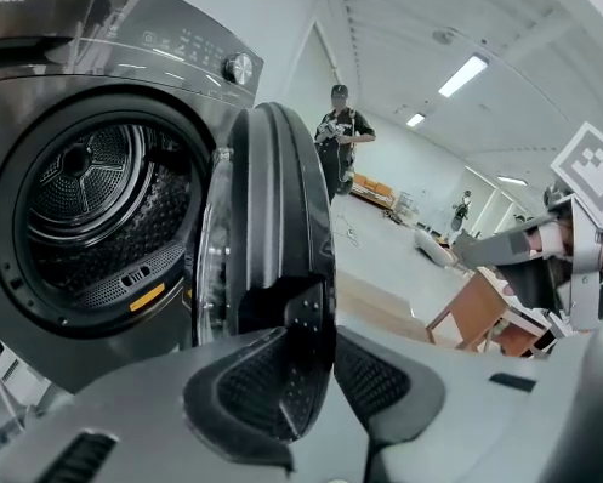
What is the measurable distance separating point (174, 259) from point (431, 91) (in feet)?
14.10

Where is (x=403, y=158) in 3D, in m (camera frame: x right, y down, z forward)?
(3.039, -2.498, 4.755)

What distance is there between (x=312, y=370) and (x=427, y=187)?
626.3 centimetres

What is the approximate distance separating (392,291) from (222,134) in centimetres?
192.1

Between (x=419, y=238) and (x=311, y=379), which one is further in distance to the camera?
(x=419, y=238)

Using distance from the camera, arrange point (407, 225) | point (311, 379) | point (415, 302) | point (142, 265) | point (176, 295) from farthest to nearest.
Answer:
point (407, 225), point (415, 302), point (176, 295), point (142, 265), point (311, 379)

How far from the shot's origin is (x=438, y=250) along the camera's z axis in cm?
304.1

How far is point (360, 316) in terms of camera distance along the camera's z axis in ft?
3.42

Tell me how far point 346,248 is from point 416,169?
4.41m

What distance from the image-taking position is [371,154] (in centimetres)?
508.9

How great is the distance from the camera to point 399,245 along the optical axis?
3110mm

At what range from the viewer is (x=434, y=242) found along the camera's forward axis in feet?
10.36

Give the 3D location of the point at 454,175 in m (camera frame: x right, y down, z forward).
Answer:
(4.526, -1.970, 4.280)

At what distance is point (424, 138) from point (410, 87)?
7.437ft

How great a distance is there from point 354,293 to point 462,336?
0.78 metres

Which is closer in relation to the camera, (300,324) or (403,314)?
(300,324)

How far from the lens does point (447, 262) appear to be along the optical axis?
297.8cm

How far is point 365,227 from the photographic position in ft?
10.69

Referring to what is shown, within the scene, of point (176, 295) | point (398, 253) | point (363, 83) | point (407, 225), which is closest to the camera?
point (176, 295)

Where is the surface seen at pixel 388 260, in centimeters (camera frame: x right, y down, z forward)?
(121.1, 26.4, 238.2)

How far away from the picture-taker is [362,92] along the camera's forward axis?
3799 millimetres

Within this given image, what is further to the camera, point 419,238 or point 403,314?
point 419,238

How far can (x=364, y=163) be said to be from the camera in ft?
17.31
